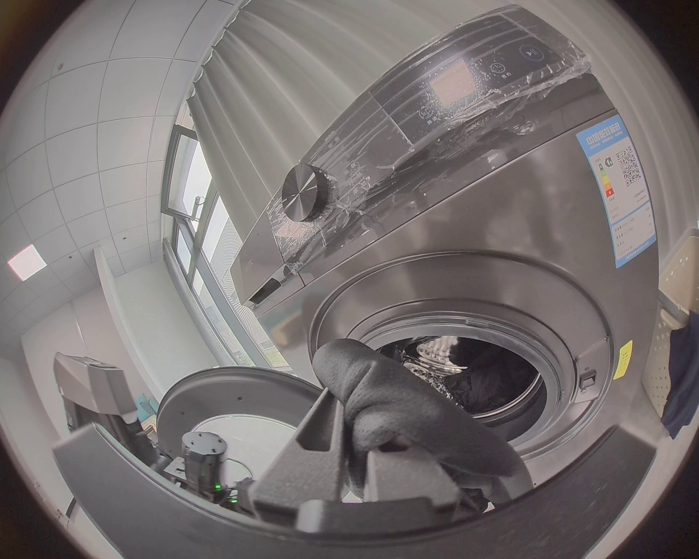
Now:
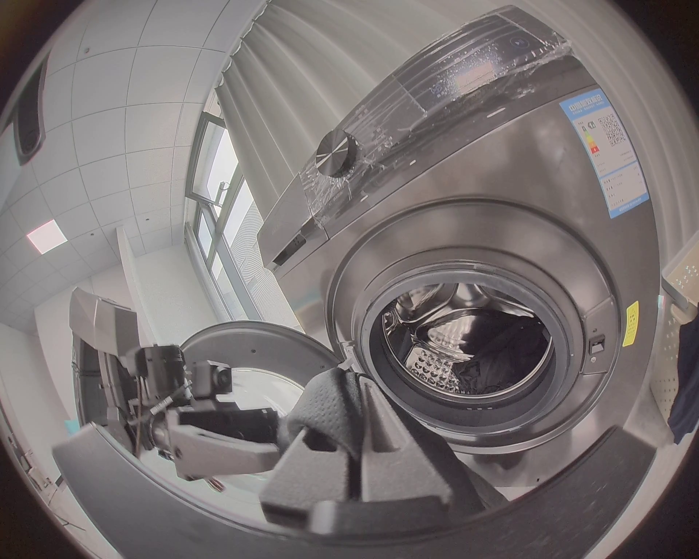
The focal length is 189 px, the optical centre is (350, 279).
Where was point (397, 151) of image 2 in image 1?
[376, 194]
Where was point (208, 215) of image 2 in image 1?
[185, 231]
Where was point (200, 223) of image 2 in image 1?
[178, 239]
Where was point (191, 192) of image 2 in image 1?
[167, 207]
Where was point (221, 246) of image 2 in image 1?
[200, 261]
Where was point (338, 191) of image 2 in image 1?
[311, 236]
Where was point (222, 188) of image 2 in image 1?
[198, 203]
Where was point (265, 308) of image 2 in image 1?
[250, 326]
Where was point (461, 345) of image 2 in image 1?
[450, 357]
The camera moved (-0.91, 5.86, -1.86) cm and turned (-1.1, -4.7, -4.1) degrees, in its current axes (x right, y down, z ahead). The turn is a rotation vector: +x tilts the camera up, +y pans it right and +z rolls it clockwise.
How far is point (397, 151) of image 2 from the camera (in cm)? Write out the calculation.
In image 1: (376, 194)
Lens distortion: too large to triangulate
Estimated depth ≈ 16.7 cm
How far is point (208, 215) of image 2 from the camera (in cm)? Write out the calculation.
In image 1: (185, 231)
Lens distortion: too large to triangulate
Estimated depth ≈ 240.7 cm
